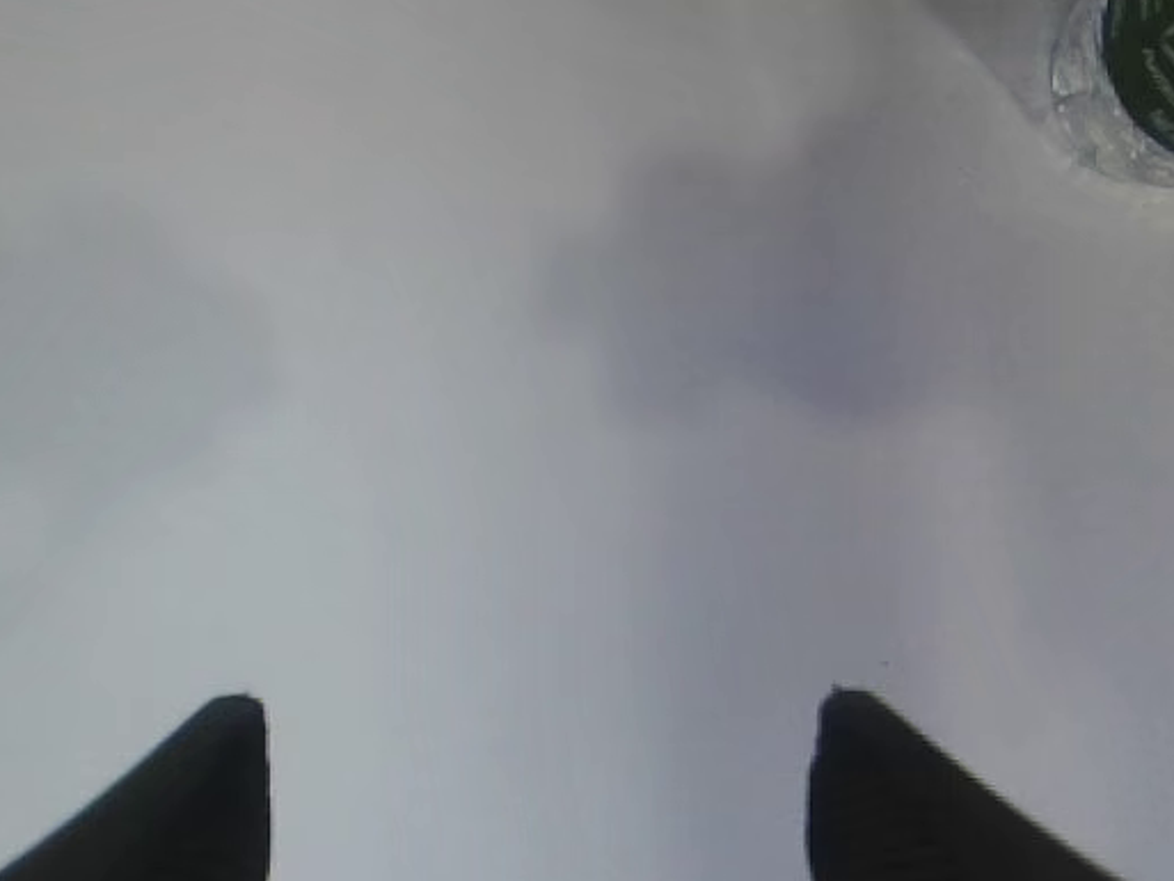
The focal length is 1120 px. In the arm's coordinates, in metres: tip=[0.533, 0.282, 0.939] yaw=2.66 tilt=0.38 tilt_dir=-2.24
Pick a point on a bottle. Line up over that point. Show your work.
Bottle: pixel (1152, 56)
Going straight down, the gripper lands at: (484, 610)
Gap right in the picture: about 0.145 m
Gap up in the picture: about 0.126 m
Picture right, in the arm's axes = (cos(yaw), sin(yaw)) = (cos(2.66), sin(2.66)) = (-0.886, 0.463)
Picture up, in the arm's axes = (-sin(yaw), cos(yaw)) = (-0.463, -0.886)
Move = gap right * picture right + gap up * picture up = 0.145 * (-0.886, 0.463) + 0.126 * (-0.463, -0.886) = (-0.187, -0.045) m
Goal = tip + move = (0.533, 0.282) + (-0.187, -0.045) = (0.346, 0.237) m
Distance to move = sqrt((-0.187)^2 + (-0.045)^2) = 0.192 m
Lined up to begin with (within 0.02 m)? 0.192 >= 0.02, so no
